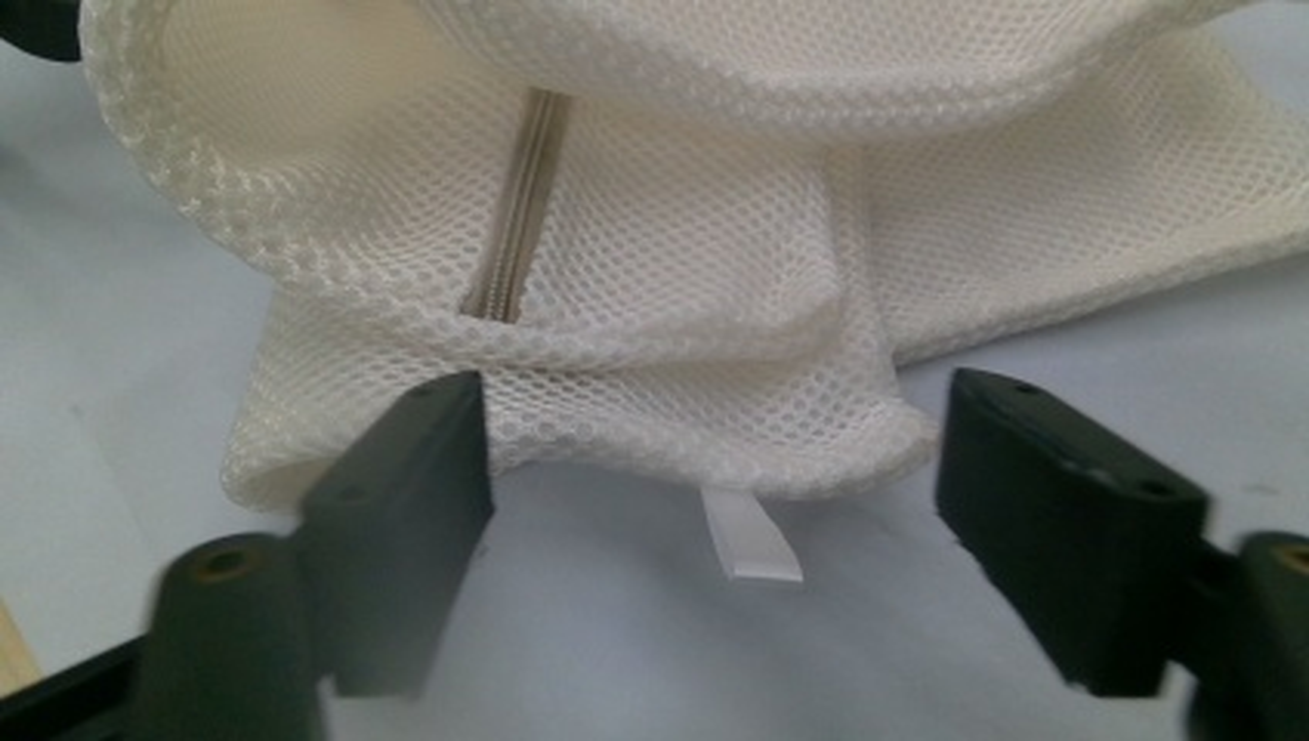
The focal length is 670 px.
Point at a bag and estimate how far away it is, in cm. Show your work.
Pixel: (807, 192)
Edge pixels: (239, 253), (1282, 253)
Apparent span = 1282 − 239 = 1043 px
Physical span ≈ 23.7 cm
Distance = focal length × physical span / apparent span = 670 × 23.7 / 1043 = 15.2 cm
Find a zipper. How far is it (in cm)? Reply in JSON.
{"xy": [520, 211], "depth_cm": 14.4}
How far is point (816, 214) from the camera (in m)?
0.150
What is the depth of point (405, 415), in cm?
8.5
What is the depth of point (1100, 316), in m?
0.167
